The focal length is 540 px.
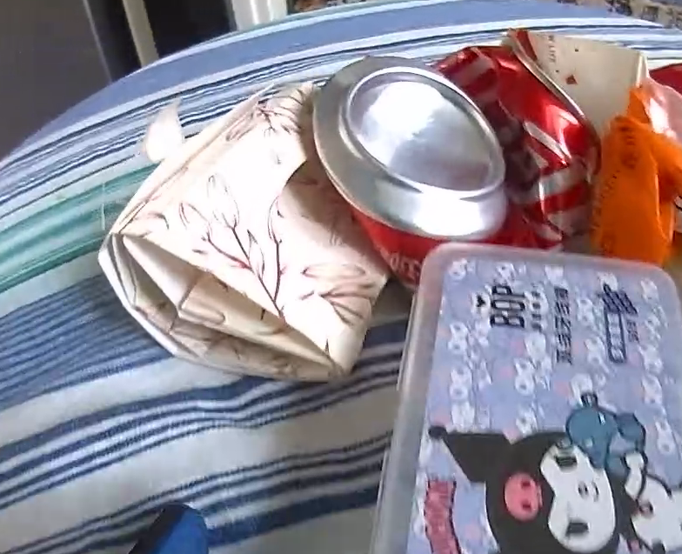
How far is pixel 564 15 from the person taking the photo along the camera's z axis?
318 mm

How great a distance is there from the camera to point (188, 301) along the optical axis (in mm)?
118

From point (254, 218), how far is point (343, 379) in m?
0.046

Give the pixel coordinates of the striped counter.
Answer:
(5, 412)

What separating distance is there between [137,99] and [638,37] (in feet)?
1.012

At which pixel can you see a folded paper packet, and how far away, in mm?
[240, 256], 115 mm

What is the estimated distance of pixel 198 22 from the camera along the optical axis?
1.658ft

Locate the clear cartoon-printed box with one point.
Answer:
(553, 464)

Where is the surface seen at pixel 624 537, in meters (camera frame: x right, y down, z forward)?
(0.039, 0.036, 0.061)

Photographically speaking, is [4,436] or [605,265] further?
[4,436]

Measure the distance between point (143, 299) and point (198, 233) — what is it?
0.026 metres

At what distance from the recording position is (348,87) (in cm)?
12.9

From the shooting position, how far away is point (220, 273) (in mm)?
112

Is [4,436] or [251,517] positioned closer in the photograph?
[251,517]

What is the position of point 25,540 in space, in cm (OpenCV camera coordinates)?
(-8.7, 6.3, 11.2)

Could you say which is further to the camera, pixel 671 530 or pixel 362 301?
pixel 362 301

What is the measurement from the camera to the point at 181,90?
27.7 centimetres

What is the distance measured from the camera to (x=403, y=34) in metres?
0.298

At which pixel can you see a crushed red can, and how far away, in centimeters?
(440,151), 12.9 centimeters

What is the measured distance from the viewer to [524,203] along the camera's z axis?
13.6cm

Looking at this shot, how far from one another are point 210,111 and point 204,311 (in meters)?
0.165
